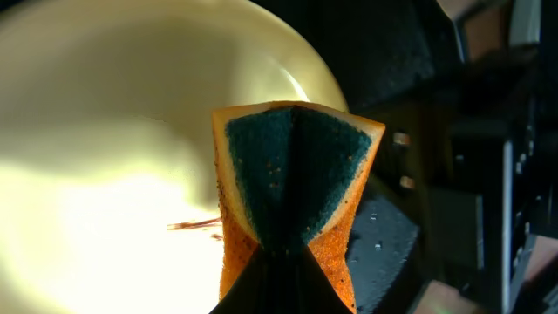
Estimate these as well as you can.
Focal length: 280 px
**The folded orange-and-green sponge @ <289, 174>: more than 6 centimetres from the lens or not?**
Yes

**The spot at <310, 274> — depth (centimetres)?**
About 6.9 centimetres

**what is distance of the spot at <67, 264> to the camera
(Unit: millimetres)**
About 132 millimetres

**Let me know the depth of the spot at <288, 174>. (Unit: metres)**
About 0.076 metres

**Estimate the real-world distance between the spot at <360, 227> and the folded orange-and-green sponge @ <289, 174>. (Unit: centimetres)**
About 15.2 centimetres

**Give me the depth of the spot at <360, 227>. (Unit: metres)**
About 0.210 metres

